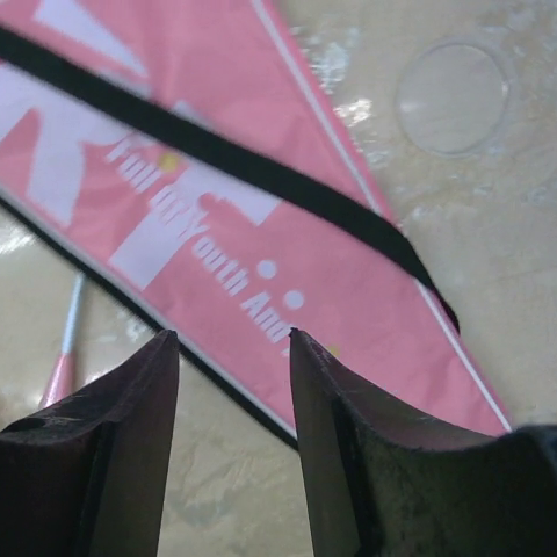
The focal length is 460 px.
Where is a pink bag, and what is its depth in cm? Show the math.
Pixel: (224, 261)
Endpoints: (120, 291), (305, 63)
Size in the image = √((305 − 120)² + (291 − 63)²) = 294 px
Physical size ≈ 16.8 cm
Depth = focal length × physical size ÷ size in the image = 460 × 16.8 ÷ 294 = 26.3 cm
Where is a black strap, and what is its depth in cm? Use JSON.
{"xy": [44, 64], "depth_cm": 25.0}
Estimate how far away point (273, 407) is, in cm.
28.9
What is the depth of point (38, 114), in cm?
25.6
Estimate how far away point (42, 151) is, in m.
0.26
